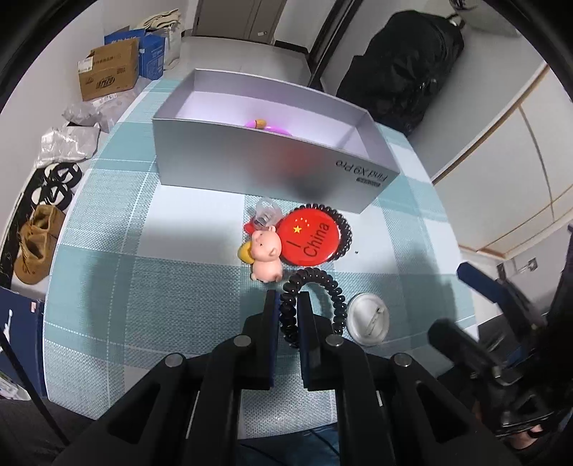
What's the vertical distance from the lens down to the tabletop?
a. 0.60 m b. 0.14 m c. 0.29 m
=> b
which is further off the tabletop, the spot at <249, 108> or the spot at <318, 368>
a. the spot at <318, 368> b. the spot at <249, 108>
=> a
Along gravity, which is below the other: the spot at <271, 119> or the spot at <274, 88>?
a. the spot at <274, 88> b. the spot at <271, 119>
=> b
